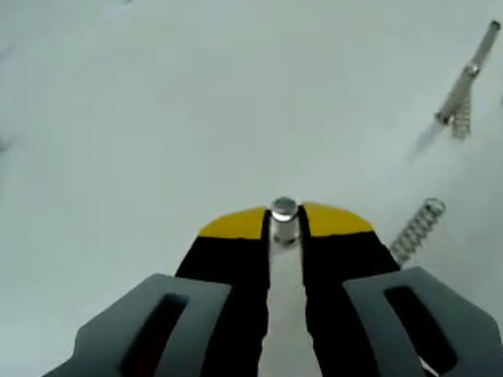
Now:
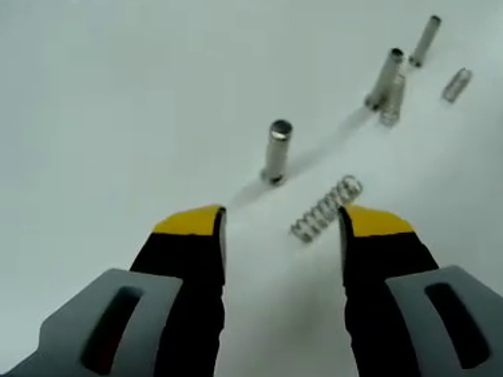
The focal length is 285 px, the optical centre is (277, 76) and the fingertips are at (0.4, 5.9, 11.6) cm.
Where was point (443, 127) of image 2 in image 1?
out of view
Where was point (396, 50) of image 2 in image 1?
[470, 64]
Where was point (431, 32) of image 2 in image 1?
[491, 38]
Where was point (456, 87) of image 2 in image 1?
out of view
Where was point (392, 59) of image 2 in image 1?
[466, 74]
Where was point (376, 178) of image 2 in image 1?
[451, 195]
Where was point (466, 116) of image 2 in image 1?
out of view
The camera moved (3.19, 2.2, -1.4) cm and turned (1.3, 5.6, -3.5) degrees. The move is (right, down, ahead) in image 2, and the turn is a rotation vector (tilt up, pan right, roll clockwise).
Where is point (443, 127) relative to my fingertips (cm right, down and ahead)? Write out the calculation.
Match in image 1: out of view, so can't triangulate
Estimated depth ≈ 21.7 cm
Right of the camera ≈ 14.6 cm
Down from the camera ≈ 4.5 cm
Offset = (right, down, depth) - fingertips = (14.6, 4.5, 21.7) - (0.4, 5.9, 11.6) = (14.2, -1.4, 10.1) cm
Is that point where the fingertips would close? no
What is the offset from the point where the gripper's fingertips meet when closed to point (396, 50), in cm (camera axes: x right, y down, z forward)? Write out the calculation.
Match in image 1: (470, 64)
Lens distortion: too large to triangulate
Estimated depth ≈ 19.3 cm
Right of the camera ≈ 8.6 cm
Down from the camera ≈ -1.9 cm
Offset = (right, down, depth) - fingertips = (8.6, -1.9, 19.3) - (0.4, 5.9, 11.6) = (8.2, -7.8, 7.7) cm
Is that point where the fingertips would close? no
